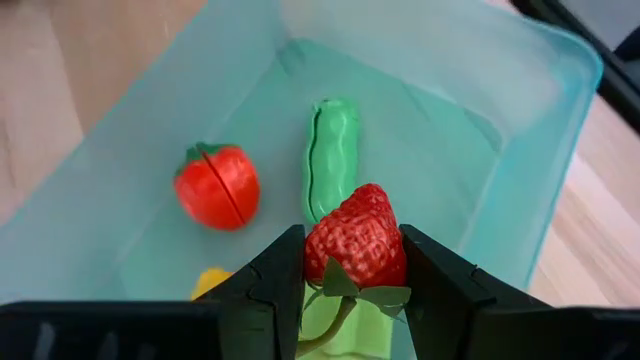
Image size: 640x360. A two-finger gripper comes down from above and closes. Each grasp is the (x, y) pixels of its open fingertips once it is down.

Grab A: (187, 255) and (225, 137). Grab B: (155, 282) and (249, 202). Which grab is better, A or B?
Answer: A

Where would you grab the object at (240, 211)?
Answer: [[182, 234], [268, 158]]

